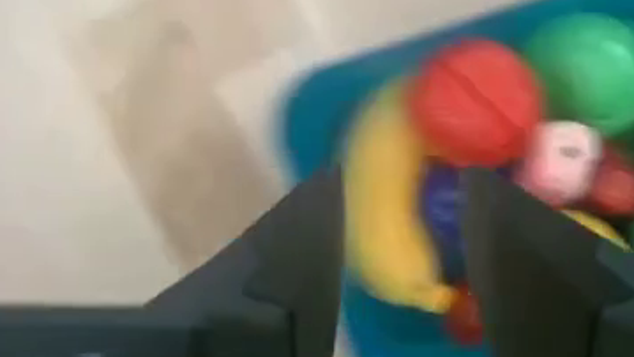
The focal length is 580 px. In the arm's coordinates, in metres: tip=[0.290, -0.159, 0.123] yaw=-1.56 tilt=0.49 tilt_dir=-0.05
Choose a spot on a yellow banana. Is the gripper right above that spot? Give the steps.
Yellow banana: pixel (392, 255)
Going straight down, the gripper lands at: (374, 188)
Gap right in the image ≈ 0.007 m
Gap up in the image ≈ -0.025 m
Image right, in the arm's axes = (cos(yaw), sin(yaw)) = (cos(-1.56), sin(-1.56)) = (0.011, -1.000)
Image up, in the arm's axes = (-sin(yaw), cos(yaw)) = (1.000, 0.011)
Move = gap right × image right + gap up × image up = 0.007 × (0.011, -1.000) + (-0.025) × (1.000, 0.011) = (-0.025, -0.007) m
New position = tip + move = (0.290, -0.159) + (-0.025, -0.007) = (0.265, -0.166) m
Distance to move = √((-0.025)² + (-0.007)²) = 0.026 m
Lined up (within 0.02 m)? 0.026 ≥ 0.02, so no
